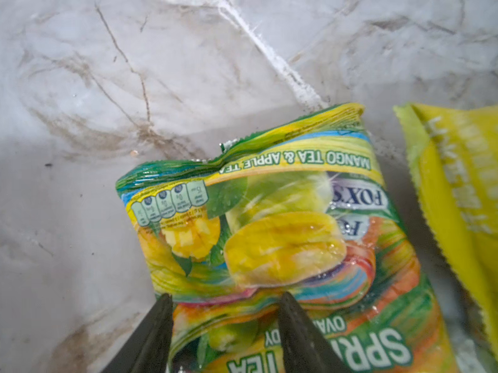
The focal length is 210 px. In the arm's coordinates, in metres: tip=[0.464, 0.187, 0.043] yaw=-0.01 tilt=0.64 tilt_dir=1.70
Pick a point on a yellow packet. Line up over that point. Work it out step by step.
Yellow packet: pixel (468, 149)
Going straight down, the gripper lands at: (227, 304)
Offset right in the image ~ 0.095 m
Offset up in the image ~ 0.061 m
Image right, in the arm's axes = (cos(yaw), sin(yaw)) = (cos(-0.01), sin(-0.01)) = (1.000, -0.010)
Image up, in the arm's axes = (-sin(yaw), cos(yaw)) = (0.010, 1.000)
Move = offset right * image right + offset up * image up = 0.095 * (1.000, -0.010) + 0.061 * (0.010, 1.000) = (0.096, 0.060) m
New position = tip + move = (0.464, 0.187) + (0.096, 0.060) = (0.560, 0.247) m
Distance to move = sqrt(0.096**2 + 0.060**2) = 0.113 m
Already lined up (within 0.02 m)? 0.113 >= 0.02, so no
